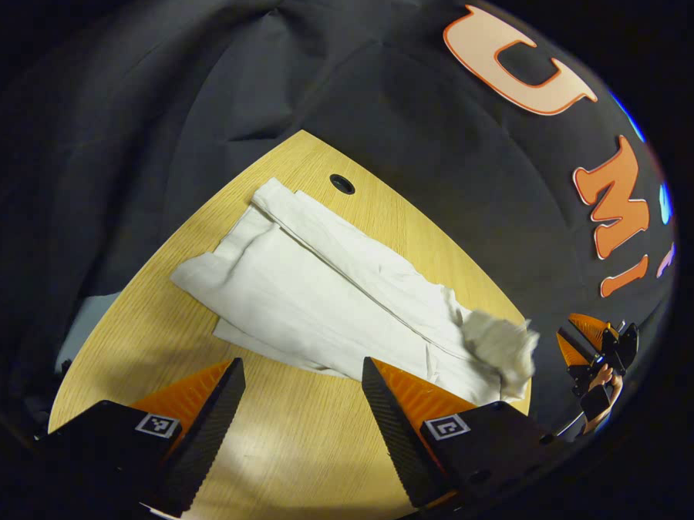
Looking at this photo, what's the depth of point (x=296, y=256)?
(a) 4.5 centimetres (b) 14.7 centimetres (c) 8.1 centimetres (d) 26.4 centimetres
d
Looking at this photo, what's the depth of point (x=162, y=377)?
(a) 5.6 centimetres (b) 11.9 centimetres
b
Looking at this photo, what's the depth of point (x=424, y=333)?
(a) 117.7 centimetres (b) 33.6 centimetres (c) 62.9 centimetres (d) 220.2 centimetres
b
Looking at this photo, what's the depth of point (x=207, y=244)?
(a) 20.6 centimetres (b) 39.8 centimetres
a
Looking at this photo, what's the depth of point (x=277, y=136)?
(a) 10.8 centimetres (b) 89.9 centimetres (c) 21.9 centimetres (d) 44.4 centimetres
d
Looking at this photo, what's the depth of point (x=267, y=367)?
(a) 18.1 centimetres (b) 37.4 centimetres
a
